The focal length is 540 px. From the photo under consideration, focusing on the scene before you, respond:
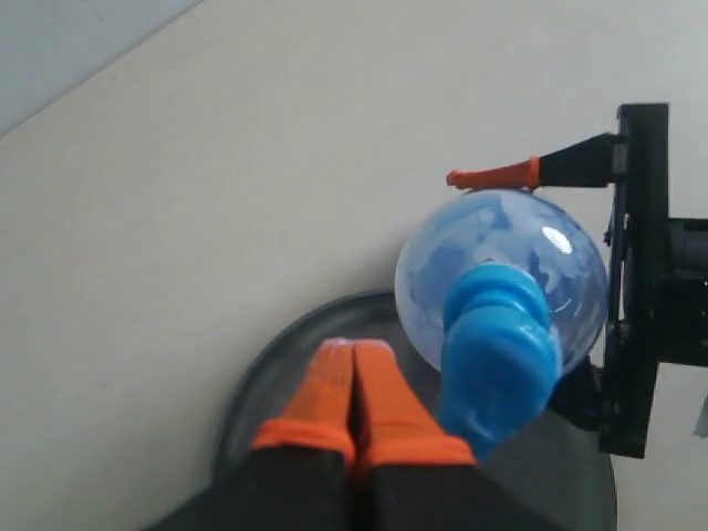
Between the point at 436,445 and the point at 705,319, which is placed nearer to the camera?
the point at 436,445

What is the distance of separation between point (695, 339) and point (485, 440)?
0.373 feet

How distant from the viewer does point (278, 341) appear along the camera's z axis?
1.305ft

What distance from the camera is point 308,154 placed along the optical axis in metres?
0.44

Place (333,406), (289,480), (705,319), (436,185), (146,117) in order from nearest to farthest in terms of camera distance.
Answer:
1. (289,480)
2. (333,406)
3. (705,319)
4. (436,185)
5. (146,117)

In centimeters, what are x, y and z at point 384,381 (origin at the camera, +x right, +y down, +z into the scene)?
(0.6, 2.5, 9.8)

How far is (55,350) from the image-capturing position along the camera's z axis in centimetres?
42.1

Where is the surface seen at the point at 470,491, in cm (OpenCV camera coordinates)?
(1.5, 3.1, 6.8)

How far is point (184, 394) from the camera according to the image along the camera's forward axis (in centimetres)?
40.3

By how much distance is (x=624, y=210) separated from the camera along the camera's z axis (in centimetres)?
22.8

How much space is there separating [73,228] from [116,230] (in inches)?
1.44

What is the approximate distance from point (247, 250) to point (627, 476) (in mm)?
307

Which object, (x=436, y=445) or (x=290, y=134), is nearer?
(x=436, y=445)

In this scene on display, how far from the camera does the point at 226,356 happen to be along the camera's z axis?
0.41 m

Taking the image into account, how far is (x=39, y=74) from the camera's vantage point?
412 millimetres

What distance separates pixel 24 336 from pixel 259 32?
310 mm

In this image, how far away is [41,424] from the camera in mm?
409

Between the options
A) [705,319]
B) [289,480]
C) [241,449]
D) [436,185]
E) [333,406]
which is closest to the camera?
[289,480]

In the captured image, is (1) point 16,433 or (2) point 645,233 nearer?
(2) point 645,233

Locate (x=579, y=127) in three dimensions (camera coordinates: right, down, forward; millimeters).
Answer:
(175, -87, 421)

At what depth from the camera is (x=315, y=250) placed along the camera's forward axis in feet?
1.37

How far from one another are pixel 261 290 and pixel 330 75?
186 mm

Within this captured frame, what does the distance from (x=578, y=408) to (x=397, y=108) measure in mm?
271
